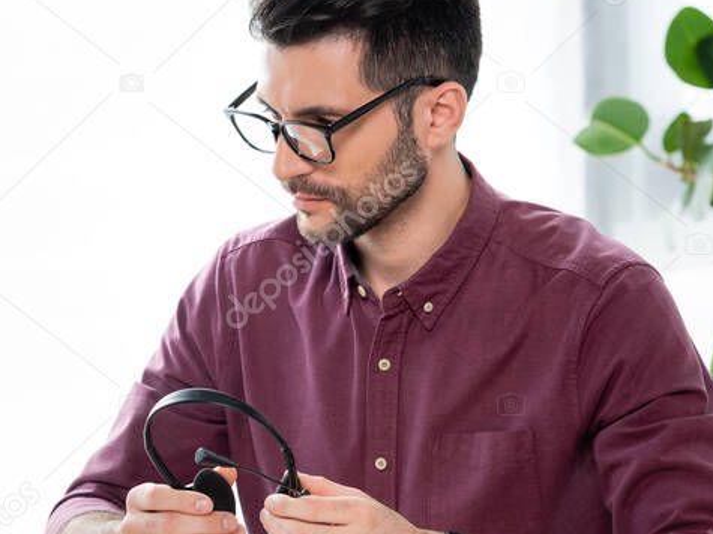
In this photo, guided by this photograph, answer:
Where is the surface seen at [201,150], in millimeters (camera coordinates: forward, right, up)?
(3415, -332, 250)

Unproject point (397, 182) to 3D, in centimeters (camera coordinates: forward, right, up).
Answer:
(206, 5, 11)

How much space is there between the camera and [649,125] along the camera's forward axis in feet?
9.86

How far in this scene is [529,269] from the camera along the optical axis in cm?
204

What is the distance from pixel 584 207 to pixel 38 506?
4.65ft

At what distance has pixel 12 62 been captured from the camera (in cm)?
350

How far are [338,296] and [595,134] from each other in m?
1.00

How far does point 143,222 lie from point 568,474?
5.50 feet

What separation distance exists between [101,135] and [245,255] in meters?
1.35

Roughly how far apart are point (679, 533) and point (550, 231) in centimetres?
46

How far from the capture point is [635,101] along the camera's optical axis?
3.20 metres

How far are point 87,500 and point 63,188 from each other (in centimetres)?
158

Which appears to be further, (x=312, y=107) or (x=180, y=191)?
(x=180, y=191)

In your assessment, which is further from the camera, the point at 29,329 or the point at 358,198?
the point at 29,329

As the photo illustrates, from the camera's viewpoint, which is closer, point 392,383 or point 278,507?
point 278,507

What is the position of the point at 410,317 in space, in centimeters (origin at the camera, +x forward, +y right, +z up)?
(204, 7, -6)

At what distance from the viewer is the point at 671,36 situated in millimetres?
2746

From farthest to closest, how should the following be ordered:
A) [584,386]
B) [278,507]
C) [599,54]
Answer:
[599,54]
[584,386]
[278,507]

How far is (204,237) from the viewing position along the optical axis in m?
3.44

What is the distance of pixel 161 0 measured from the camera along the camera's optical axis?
11.2 ft

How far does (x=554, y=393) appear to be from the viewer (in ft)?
6.44

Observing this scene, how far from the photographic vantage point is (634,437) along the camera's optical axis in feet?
6.20

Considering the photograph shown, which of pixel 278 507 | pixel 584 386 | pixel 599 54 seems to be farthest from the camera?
pixel 599 54
